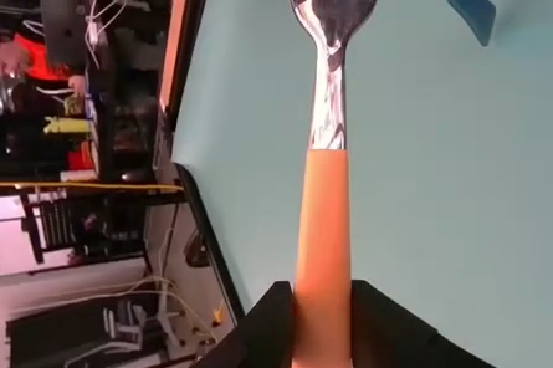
| measured fingertip distance to the silver-headed fork at (324, 188) (mm) | 31 |
